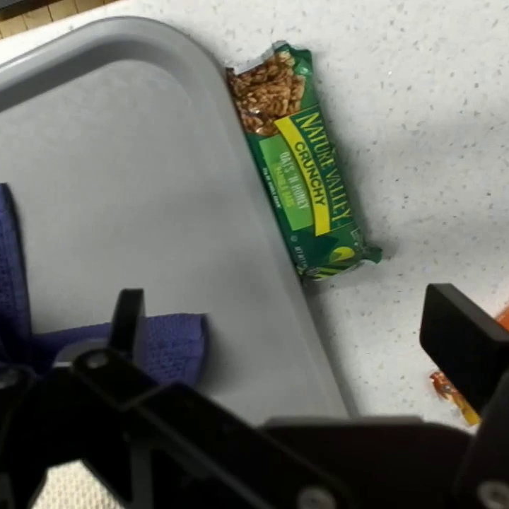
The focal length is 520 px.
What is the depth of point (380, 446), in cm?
8.8
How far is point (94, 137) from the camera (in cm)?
29.5
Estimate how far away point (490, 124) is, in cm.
28.1
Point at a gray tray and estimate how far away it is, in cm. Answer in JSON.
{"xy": [95, 124], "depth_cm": 29.3}
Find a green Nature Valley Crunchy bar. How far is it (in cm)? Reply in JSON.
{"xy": [290, 143], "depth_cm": 27.0}
